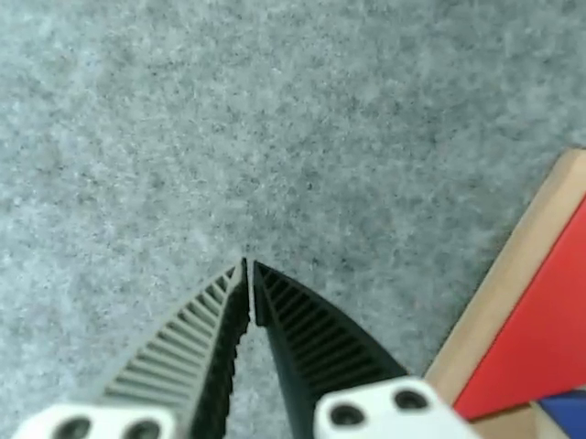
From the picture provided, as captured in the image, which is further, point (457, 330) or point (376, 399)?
point (457, 330)

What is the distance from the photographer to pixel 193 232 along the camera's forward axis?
0.487 ft

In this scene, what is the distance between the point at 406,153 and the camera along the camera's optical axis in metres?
0.15

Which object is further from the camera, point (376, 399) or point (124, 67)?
point (124, 67)

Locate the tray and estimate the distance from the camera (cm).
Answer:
(499, 293), 14.6 cm

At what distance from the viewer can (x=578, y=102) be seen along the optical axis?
0.15 metres

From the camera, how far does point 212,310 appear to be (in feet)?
0.35

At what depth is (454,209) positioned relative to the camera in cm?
15.0

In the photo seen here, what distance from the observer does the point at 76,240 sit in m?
0.15

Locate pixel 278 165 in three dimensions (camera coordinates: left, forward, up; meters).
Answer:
(0.004, 0.146, 0.019)

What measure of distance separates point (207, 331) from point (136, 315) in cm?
6.7

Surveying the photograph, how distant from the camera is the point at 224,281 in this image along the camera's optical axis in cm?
11.9

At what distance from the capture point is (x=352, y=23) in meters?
0.14

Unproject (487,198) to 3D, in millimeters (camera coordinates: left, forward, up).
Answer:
(-71, 149, 8)

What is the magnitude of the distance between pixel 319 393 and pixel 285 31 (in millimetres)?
116

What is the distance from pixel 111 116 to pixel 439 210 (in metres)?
0.12
